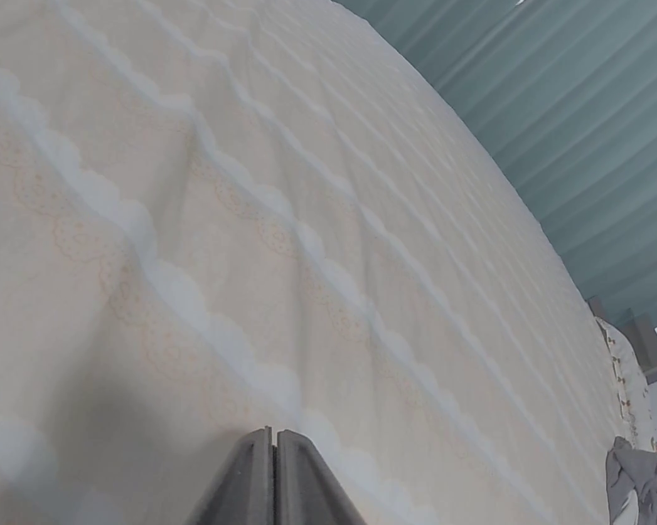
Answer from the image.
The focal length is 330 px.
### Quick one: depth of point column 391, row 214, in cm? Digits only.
27.1

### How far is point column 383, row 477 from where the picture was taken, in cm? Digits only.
13.9

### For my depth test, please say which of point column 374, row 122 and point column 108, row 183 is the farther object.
point column 374, row 122

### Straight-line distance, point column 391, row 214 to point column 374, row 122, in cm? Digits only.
16.1

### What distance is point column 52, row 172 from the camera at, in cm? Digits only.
9.9

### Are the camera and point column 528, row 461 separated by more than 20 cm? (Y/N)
Y

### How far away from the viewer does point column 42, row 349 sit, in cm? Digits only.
7.2

